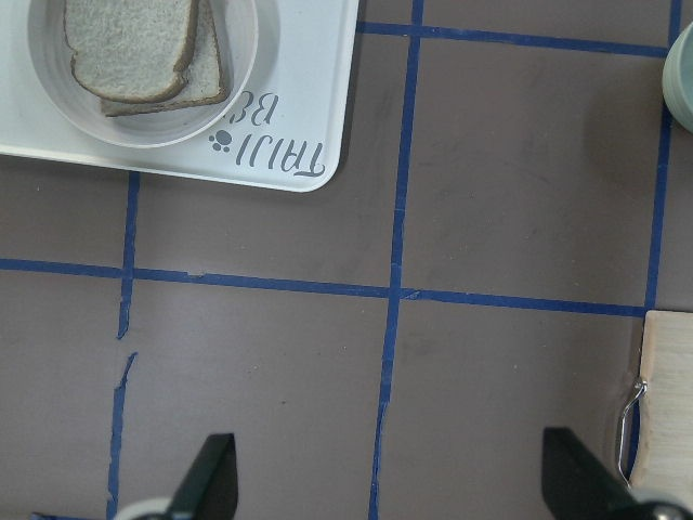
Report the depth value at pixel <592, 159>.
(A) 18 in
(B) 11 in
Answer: A
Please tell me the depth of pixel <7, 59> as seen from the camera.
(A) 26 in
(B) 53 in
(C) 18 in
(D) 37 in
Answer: C
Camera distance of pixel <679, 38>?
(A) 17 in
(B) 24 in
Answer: A
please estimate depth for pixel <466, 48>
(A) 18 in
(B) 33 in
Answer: A
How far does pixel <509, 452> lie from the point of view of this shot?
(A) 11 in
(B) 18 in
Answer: B
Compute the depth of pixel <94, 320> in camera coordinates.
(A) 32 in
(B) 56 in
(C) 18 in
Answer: C
